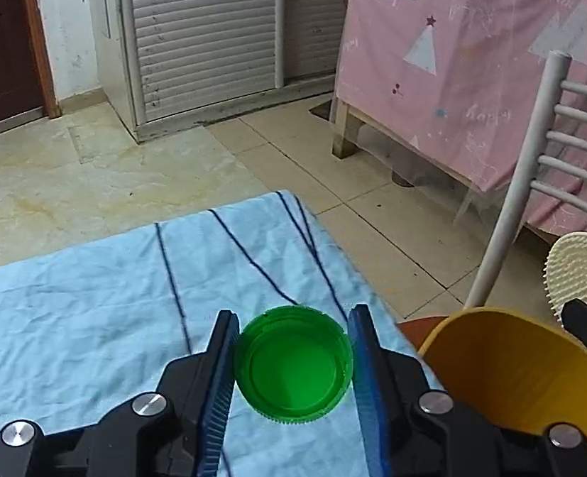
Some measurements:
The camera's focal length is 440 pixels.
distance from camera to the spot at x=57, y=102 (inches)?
I'd estimate 80.1in.
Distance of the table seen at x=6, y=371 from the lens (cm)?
About 20.9cm from the camera.
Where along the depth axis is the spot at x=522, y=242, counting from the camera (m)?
Maybe 1.392m.
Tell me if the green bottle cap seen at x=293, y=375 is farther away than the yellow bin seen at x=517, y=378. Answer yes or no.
No.
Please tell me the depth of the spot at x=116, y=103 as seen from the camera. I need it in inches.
Somewhere near 76.3in.
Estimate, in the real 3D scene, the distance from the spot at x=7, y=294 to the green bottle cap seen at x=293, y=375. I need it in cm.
Close to 23.2cm.
